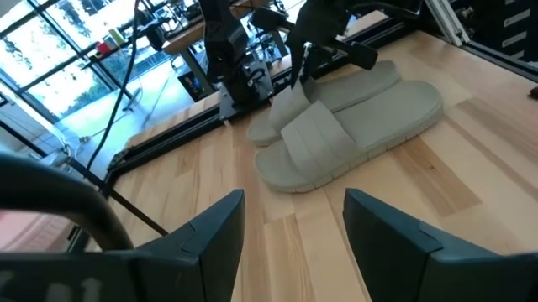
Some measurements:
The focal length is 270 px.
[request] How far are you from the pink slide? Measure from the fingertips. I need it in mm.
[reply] 232
